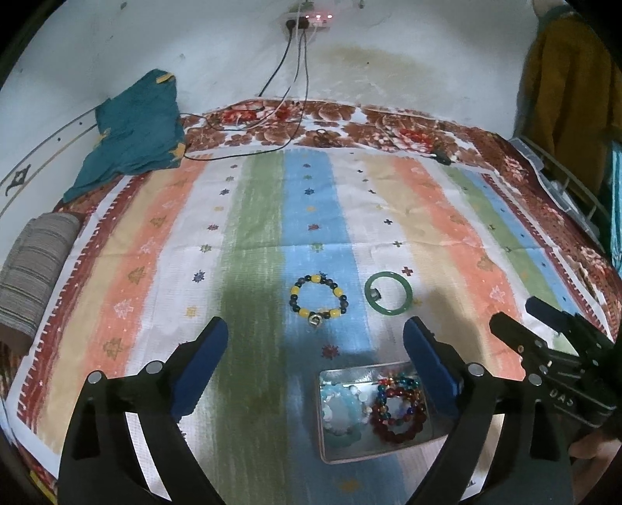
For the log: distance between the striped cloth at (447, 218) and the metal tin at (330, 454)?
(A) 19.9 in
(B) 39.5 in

A

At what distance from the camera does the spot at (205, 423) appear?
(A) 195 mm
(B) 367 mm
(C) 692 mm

A

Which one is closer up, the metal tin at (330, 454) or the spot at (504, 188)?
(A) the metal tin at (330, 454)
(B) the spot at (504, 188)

A

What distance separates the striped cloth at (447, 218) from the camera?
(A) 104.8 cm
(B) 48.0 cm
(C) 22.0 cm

B

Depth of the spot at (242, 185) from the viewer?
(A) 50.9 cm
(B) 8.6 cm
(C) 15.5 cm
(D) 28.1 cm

A

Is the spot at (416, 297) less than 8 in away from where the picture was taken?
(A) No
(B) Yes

A

